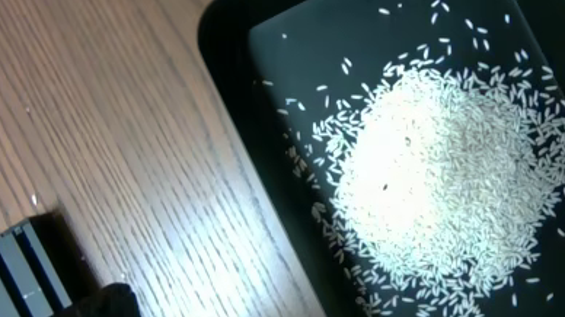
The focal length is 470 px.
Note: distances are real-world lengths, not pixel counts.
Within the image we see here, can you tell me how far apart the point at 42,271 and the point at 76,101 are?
106mm

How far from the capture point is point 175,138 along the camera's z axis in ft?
1.01

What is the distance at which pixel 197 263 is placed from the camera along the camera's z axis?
0.31m

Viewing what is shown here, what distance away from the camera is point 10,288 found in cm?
31.6

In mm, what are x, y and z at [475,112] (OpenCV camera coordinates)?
(114, -27, 265)

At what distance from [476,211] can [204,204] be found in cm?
16.6

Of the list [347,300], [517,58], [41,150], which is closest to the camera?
[517,58]

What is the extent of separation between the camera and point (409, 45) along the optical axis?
0.27 m

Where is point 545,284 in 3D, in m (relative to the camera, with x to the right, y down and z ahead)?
(0.155, 0.075, 0.260)

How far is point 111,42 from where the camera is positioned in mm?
317

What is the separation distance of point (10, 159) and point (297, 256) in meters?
0.20

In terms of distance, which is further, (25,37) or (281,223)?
(25,37)

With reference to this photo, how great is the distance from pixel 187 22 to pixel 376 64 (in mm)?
121

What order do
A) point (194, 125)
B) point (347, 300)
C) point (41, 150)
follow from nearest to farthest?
point (347, 300) → point (194, 125) → point (41, 150)

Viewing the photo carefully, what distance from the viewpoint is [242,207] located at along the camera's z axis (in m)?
0.30

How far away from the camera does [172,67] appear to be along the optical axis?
1.011 feet

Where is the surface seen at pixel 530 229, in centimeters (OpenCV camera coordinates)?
(14.6, 4.2, 26.1)

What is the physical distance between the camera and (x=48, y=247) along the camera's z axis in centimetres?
31.5

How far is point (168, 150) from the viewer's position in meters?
0.31

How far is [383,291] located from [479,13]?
6.93 inches

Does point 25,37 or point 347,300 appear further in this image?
point 25,37

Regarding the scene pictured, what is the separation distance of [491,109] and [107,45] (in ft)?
0.80
